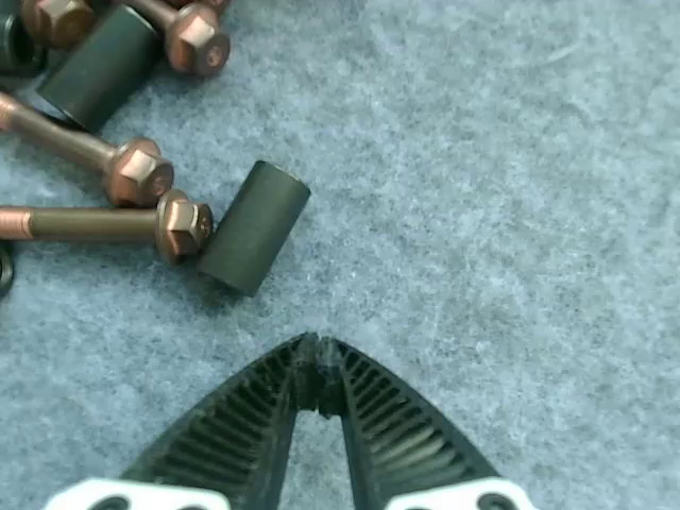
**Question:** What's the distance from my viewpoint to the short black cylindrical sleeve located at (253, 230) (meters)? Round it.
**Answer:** 0.12 m

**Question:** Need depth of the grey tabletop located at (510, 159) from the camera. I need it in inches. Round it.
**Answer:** 6 in

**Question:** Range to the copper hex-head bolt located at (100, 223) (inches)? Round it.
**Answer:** 5 in

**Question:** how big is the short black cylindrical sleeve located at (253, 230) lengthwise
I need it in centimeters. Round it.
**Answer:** 3 cm

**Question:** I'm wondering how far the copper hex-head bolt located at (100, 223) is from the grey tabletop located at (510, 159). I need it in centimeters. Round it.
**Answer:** 12 cm

